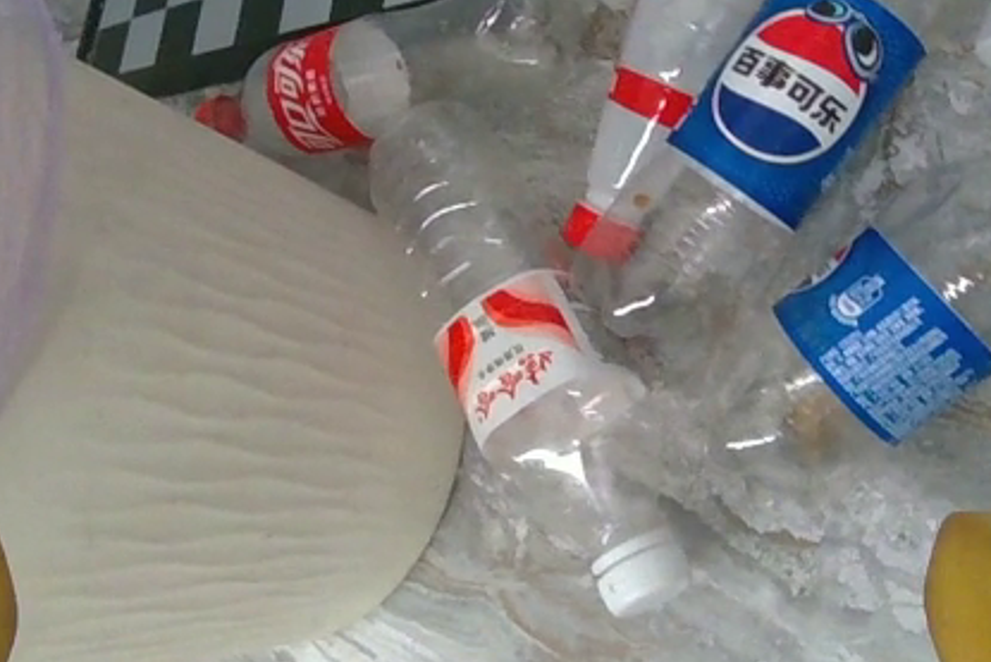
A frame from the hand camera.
Q: After rotating this photo by 360 degrees, is the red-and-white-labelled bottle seen at (519, 369) to the left or right of the small Coca-Cola bottle seen at (321, 92)?
A: right
Q: If the Pepsi bottle seen at (793, 80) were pushed directly toward the centre of the photo, which way would it move in the image, left or right?
A: left
Q: If a torch held at the camera lights two identical objects, which ends up lit more weakly, the blue-labelled bottle seen at (887, 333) or the small Coca-Cola bottle seen at (321, 92)?
A: the small Coca-Cola bottle
Q: One person says the Pepsi bottle seen at (793, 80) is left of the small Coca-Cola bottle seen at (321, 92) in the camera view; another says right. Which word did the correct person use: left or right?
A: right
Q: A scanner reads this picture one horizontal line at a time, beginning with the top line. Which of the blue-labelled bottle seen at (887, 333) or the Pepsi bottle seen at (793, 80) does it reach first?
A: the Pepsi bottle
Q: If this image were a map with north pointing up, which of the red-and-white-labelled bottle seen at (519, 369) or the Pepsi bottle seen at (793, 80) would lie further north?
A: the Pepsi bottle
